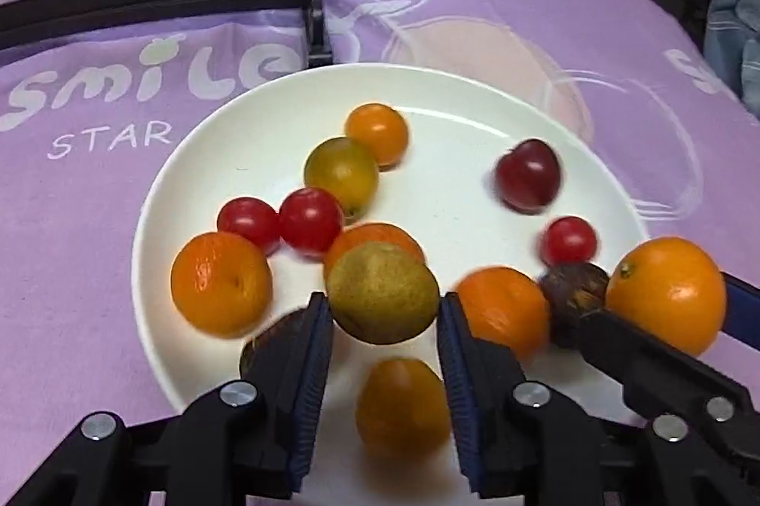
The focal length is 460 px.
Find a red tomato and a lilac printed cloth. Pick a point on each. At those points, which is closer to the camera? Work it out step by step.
Red tomato: at (245, 216), depth ≈ 20.0 cm
Lilac printed cloth: at (44, 175), depth ≈ 22.7 cm
Comparison: 20.0 < 22.7
Closer to the camera: red tomato
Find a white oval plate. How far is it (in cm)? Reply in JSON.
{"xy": [253, 144], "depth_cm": 24.8}
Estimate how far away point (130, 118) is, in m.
0.26
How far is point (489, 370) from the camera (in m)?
0.09
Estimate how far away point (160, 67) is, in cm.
29.9
